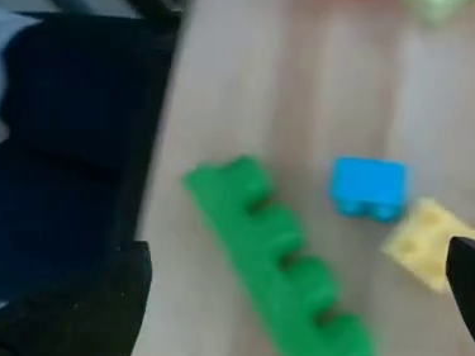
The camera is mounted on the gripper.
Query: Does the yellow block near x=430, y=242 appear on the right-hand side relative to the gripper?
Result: yes
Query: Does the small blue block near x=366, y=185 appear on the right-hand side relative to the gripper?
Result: yes
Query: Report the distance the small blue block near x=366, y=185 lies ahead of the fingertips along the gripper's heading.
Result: 8.1 cm
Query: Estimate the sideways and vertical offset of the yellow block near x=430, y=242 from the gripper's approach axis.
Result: right 6.1 cm / down 3.0 cm
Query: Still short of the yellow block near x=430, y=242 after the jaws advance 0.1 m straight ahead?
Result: no
